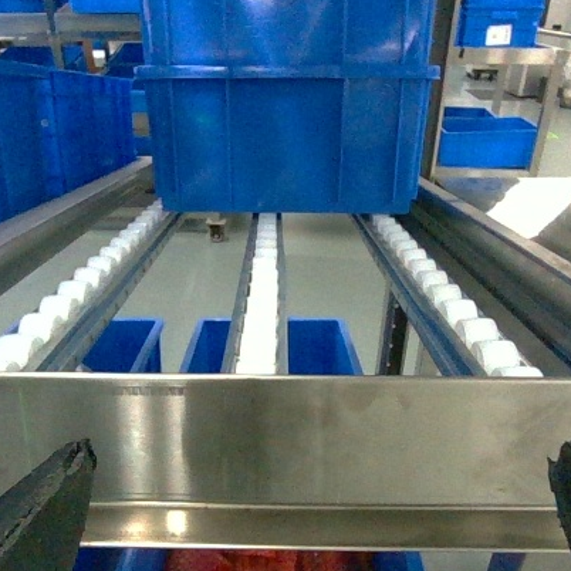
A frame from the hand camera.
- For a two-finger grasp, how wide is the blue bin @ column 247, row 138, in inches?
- That'd be about 6.4 in.
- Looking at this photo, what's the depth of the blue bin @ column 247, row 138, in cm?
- Somewhere near 68.1 cm.
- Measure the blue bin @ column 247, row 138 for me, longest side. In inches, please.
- Somewhere around 12.7 in.
